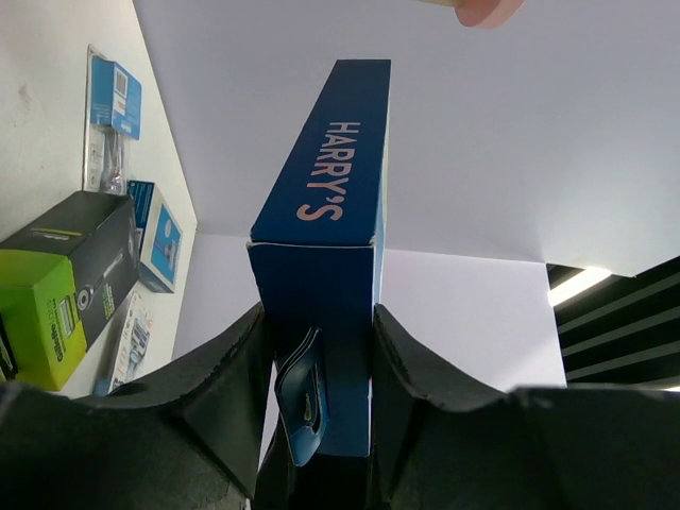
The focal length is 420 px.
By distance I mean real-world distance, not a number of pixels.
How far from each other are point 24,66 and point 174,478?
1.294ft

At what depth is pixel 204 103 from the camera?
67.9cm

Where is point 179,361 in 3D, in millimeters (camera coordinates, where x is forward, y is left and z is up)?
(91, 35, -22)

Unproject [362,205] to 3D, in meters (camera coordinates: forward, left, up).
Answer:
(0.117, -0.007, 0.015)

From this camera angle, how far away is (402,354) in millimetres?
94

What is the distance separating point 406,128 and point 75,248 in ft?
1.782

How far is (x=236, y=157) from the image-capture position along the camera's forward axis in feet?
2.615

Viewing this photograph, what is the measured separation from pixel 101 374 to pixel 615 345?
2910 millimetres

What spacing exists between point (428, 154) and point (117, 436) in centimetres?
76.9

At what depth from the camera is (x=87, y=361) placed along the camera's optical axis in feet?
1.565

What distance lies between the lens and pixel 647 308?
236.5 centimetres

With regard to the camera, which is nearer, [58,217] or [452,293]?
[58,217]

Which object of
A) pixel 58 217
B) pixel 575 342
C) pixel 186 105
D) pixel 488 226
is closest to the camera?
pixel 58 217

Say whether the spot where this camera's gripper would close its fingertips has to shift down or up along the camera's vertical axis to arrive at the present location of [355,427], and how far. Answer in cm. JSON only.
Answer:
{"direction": "down", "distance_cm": 4.7}

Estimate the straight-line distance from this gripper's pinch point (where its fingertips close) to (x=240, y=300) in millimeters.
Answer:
874

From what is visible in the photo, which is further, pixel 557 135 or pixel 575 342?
pixel 575 342

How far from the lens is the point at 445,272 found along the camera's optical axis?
1088mm

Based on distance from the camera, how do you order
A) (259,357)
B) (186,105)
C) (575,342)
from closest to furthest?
(259,357) → (186,105) → (575,342)

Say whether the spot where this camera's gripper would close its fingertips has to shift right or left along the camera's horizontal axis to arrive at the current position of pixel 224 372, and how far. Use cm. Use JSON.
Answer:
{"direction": "left", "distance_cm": 1.8}

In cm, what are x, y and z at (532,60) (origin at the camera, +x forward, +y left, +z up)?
(58.0, -27.3, 28.0)

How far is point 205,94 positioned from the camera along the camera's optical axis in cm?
66.4

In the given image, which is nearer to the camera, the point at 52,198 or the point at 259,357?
the point at 259,357

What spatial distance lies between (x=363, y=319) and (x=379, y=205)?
3.4 cm

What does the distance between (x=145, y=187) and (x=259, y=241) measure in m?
0.517

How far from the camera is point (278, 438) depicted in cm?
19.2

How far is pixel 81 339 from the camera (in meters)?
0.348

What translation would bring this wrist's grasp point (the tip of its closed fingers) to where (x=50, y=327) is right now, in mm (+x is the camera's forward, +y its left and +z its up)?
(152, 204, -32)
